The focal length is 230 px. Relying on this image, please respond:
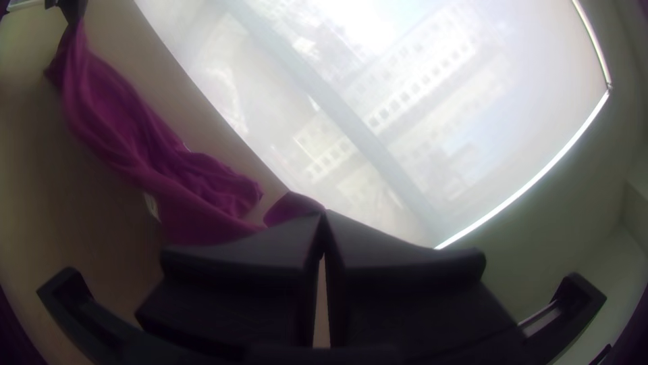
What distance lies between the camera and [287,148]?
792 millimetres

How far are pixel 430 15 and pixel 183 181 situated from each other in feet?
2.41

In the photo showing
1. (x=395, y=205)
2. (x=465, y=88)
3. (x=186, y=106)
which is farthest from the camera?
(x=395, y=205)

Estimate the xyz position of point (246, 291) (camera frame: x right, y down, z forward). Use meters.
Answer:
(-0.015, 0.026, 0.037)

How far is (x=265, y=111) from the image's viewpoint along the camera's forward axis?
0.77 m

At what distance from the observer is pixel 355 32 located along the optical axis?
0.62 metres

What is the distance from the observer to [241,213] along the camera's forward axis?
374 millimetres

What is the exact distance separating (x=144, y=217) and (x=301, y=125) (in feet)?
1.85

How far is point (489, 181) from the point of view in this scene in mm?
649

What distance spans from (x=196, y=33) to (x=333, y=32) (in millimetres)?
558

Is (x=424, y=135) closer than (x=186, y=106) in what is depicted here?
No

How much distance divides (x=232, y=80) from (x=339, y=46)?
39.7cm

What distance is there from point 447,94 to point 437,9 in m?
0.26

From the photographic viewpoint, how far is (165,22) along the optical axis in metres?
0.73

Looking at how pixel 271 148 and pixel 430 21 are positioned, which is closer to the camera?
pixel 430 21

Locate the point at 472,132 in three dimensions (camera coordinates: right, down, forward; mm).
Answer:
(464, -72, 622)

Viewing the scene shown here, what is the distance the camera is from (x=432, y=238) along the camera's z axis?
29.99 inches

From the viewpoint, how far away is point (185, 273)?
0.118 feet

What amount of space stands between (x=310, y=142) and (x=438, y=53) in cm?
49.7

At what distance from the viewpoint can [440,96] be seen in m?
0.62

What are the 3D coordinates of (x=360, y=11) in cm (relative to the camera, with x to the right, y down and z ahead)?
(10.5, -42.4, 58.8)

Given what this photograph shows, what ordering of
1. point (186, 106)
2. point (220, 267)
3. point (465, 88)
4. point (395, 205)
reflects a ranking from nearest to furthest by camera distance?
1. point (220, 267)
2. point (186, 106)
3. point (465, 88)
4. point (395, 205)

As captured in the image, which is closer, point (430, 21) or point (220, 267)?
point (220, 267)
